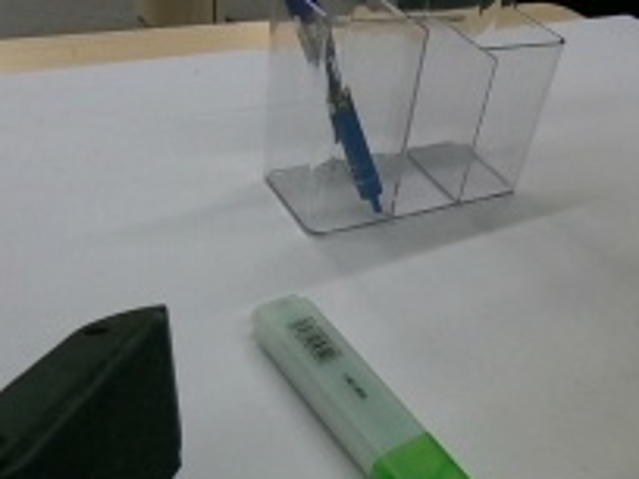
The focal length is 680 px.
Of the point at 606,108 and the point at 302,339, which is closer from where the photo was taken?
the point at 302,339

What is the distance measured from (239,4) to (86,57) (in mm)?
1412

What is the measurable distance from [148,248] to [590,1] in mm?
1143

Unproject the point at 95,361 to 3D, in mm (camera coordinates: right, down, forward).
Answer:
(-24, 13, 77)

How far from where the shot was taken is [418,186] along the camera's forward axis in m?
0.33

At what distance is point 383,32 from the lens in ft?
0.88

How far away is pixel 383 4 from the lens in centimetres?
31.3

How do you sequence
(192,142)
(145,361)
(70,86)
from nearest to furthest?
(145,361), (192,142), (70,86)

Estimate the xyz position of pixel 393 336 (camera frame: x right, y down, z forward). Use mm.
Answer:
(30, 39, 272)

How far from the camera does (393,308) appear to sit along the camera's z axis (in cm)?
28.6

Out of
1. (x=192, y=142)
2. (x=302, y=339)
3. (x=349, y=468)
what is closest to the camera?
(x=349, y=468)

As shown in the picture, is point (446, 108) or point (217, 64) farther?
point (217, 64)

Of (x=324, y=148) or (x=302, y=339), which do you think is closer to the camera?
(x=302, y=339)

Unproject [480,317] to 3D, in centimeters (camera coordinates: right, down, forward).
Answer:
(7.0, 3.4, 28.6)

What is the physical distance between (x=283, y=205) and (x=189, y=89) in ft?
0.42

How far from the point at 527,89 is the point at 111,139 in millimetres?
213

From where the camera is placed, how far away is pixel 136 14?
7.894 ft

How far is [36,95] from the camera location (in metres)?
0.40

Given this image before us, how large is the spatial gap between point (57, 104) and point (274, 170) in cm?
13.7

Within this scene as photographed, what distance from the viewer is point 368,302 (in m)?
0.29

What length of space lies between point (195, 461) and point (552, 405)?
13.2 cm

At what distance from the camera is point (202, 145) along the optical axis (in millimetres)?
376

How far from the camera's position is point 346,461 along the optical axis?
0.22 metres
